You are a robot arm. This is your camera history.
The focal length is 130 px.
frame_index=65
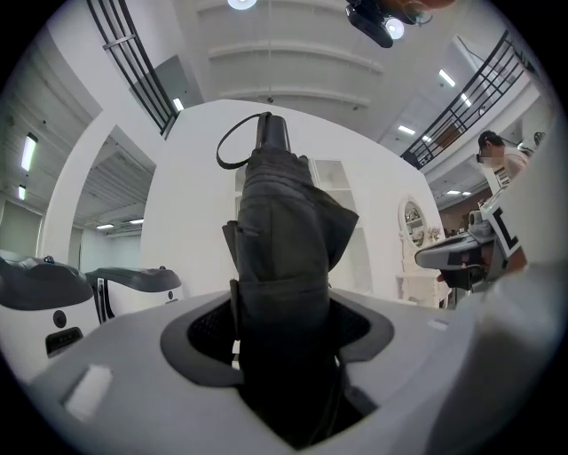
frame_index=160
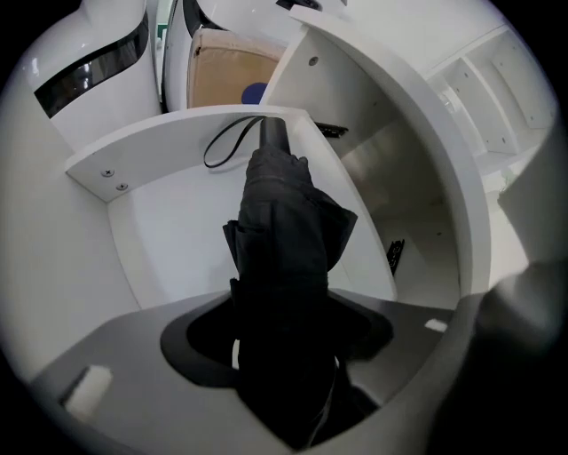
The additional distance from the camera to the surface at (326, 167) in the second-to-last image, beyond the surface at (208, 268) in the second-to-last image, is 15.4 centimeters.
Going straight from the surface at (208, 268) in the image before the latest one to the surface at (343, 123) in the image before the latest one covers 557.9 centimeters.
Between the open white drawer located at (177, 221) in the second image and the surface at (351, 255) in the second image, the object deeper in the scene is the surface at (351, 255) in the second image.
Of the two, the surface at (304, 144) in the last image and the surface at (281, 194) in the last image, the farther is the surface at (304, 144) in the last image.
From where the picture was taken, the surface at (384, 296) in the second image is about 17.0 centimeters away.
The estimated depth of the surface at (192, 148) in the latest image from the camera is 12.8 centimeters.
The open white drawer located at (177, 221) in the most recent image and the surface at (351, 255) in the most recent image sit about 25.3 centimeters from each other.
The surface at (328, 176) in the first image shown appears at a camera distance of 129.4 centimeters.
